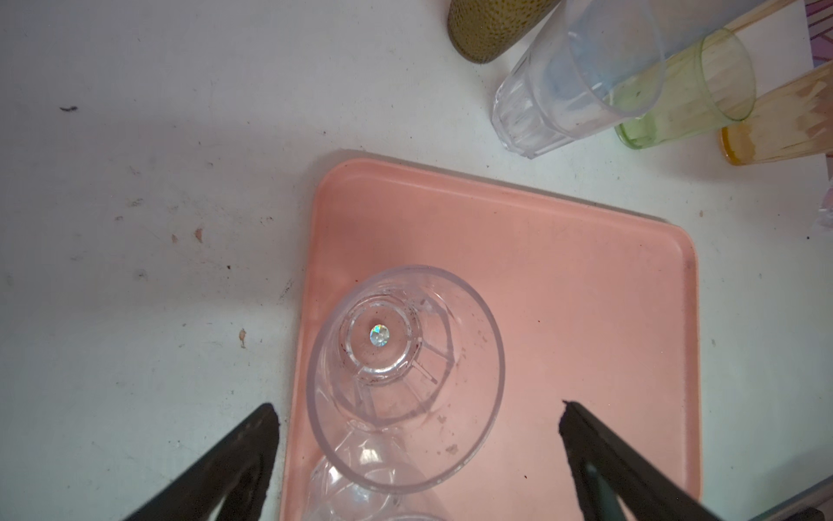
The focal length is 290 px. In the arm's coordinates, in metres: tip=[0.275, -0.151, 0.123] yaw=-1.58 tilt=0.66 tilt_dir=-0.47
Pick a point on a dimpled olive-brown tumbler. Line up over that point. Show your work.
Dimpled olive-brown tumbler: at (487, 24)
Spot straight below the gripper: (361, 356)
Offset right in the picture ≈ 0.077 m
Offset up in the picture ≈ 0.216 m
Picture right, in the arm's axes = (cos(yaw), sin(yaw)) = (cos(-1.58), sin(-1.58)) = (-0.009, -1.000)
Picture up, in the arm's axes = (-sin(yaw), cos(yaw)) = (1.000, -0.009)
Move = offset right * picture right + offset up * picture up = 0.077 * (-0.009, -1.000) + 0.216 * (1.000, -0.009) = (0.215, -0.079) m
Target = tip + move = (0.275, -0.151) + (0.215, -0.079) = (0.490, -0.230) m
Distance to move = sqrt(0.215^2 + (-0.079)^2) = 0.229 m
Lined up before the move (within 0.02 m)? 0.229 >= 0.02, so no
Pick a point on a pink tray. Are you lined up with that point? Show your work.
Pink tray: at (582, 275)
Spot straight below the gripper: (361, 356)
Offset right in the picture ≈ 0.199 m
Offset up in the picture ≈ 0.054 m
Picture right, in the arm's axes = (cos(yaw), sin(yaw)) = (cos(-1.58), sin(-1.58)) = (-0.009, -1.000)
Picture up, in the arm's axes = (-sin(yaw), cos(yaw)) = (1.000, -0.009)
Move = offset right * picture right + offset up * picture up = 0.199 * (-0.009, -1.000) + 0.054 * (1.000, -0.009) = (0.052, -0.199) m
Target = tip + move = (0.275, -0.151) + (0.052, -0.199) = (0.327, -0.350) m
Distance to move = sqrt(0.052^2 + (-0.199)^2) = 0.206 m
Lined up (within 0.02 m)? 0.206 >= 0.02, so no
